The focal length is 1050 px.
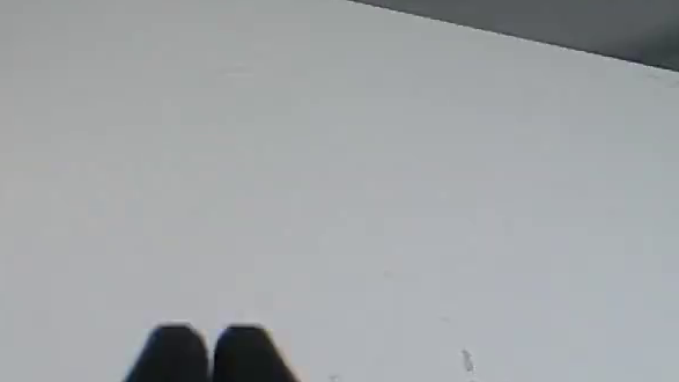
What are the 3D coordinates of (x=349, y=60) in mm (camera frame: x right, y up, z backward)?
(6, 78, -632)

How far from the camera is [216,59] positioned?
605 mm

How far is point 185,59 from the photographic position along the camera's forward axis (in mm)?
598

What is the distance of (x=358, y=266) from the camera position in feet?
1.526

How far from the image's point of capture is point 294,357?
40.9cm

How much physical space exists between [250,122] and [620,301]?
200mm

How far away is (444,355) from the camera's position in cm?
42.7

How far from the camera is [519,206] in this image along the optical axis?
53.0 cm

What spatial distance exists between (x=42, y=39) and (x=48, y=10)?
0.040 meters

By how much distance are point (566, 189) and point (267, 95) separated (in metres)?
0.163

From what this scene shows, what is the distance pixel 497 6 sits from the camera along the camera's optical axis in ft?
4.268

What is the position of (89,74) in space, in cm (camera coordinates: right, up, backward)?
(-13.6, 6.4, -56.3)

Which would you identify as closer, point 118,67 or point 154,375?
point 154,375

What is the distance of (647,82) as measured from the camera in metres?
0.679

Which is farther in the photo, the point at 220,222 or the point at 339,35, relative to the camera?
the point at 339,35

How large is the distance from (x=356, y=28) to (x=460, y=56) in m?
0.068

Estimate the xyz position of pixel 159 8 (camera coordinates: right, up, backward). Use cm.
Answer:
(-11.3, 11.5, -64.8)

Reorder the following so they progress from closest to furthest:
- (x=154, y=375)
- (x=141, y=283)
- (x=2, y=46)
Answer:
(x=154, y=375) < (x=141, y=283) < (x=2, y=46)

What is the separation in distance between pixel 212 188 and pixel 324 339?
109 mm

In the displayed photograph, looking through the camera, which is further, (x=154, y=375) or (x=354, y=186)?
(x=354, y=186)

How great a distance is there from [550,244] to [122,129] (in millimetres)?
215

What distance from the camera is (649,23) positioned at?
4.241 ft

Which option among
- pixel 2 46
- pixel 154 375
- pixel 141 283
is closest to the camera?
pixel 154 375
